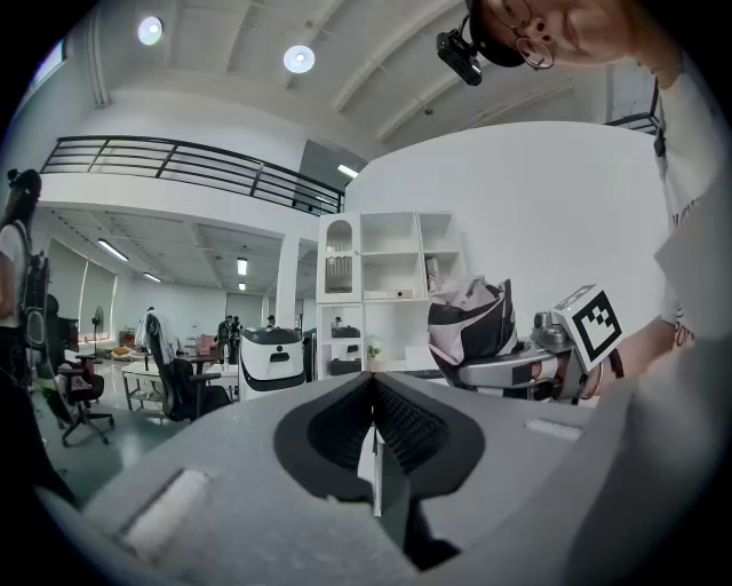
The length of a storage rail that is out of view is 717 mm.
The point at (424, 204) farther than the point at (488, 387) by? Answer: 1.34 meters
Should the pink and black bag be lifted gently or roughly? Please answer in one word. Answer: Gently
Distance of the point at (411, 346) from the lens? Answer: 1.42 meters
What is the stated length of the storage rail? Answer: 717 mm
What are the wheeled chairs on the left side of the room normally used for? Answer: They are normally used for sitting, typically while working at a desk.
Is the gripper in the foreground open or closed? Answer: The gripper appears to be closed, as its dark fingertips meet at the front.
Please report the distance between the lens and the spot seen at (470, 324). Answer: 0.17 meters
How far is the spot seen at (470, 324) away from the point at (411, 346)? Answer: 1.35 meters
